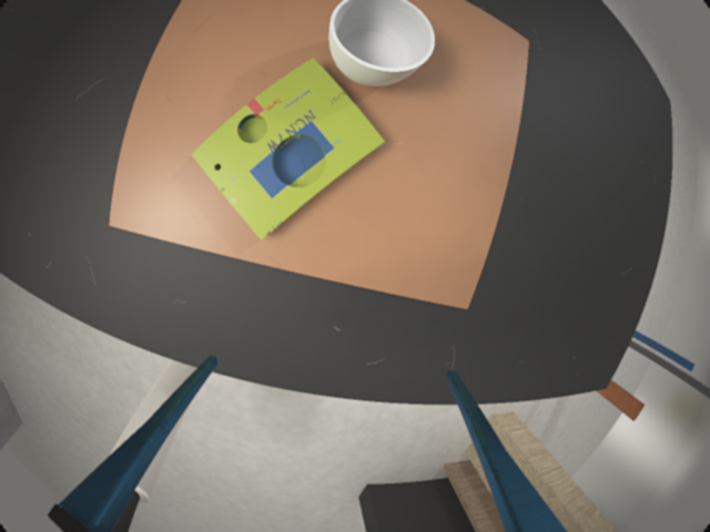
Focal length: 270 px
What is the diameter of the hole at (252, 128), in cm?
1.9

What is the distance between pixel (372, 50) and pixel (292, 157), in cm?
9.6

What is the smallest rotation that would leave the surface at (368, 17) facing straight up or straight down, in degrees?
79

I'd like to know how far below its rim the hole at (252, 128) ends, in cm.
0.9

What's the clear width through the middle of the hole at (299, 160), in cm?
3.3

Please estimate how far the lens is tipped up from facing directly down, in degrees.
17

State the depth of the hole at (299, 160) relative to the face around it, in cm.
1.0

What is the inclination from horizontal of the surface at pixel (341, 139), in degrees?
0

